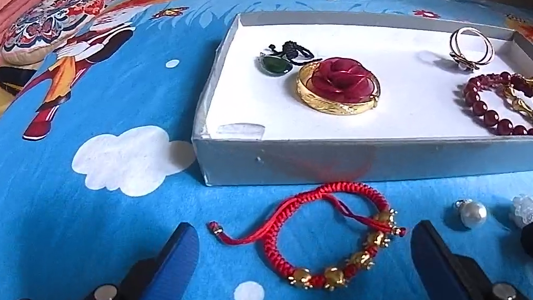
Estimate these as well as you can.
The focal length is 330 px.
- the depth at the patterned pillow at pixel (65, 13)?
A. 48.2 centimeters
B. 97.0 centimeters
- A. 48.2 centimeters
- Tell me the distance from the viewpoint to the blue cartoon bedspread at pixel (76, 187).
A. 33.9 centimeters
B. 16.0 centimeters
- B. 16.0 centimeters
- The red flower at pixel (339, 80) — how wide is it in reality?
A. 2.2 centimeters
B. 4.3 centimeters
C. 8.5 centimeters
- B. 4.3 centimeters
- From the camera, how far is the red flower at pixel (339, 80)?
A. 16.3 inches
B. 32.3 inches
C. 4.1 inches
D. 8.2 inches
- D. 8.2 inches
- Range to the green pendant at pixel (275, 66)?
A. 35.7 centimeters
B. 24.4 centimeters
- B. 24.4 centimeters
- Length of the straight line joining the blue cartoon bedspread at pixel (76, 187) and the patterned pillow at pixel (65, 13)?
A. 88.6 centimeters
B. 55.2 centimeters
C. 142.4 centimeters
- B. 55.2 centimeters
